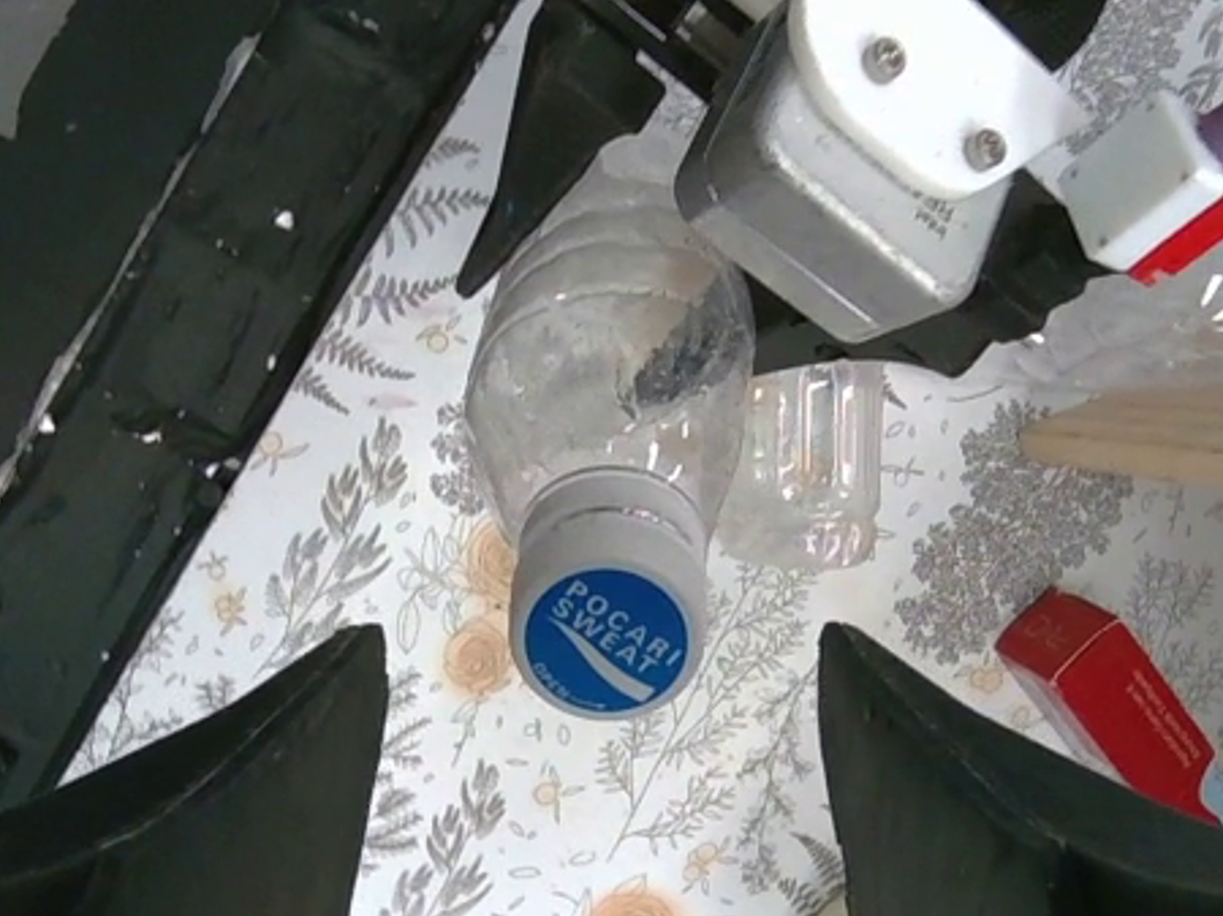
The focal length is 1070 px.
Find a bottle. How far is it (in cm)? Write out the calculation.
Location: (604, 398)
Edge pixels: (464, 398), (737, 450)
Span in pixels = √((737 − 464)² + (450 − 398)²) = 278 px
Physical span ≈ 5.3 cm
Depth = focal length × physical span ÷ span in pixels = 1070 × 5.3 ÷ 278 = 20.4 cm
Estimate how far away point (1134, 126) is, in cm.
14.4
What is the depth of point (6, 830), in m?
0.078
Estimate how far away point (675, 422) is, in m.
0.190
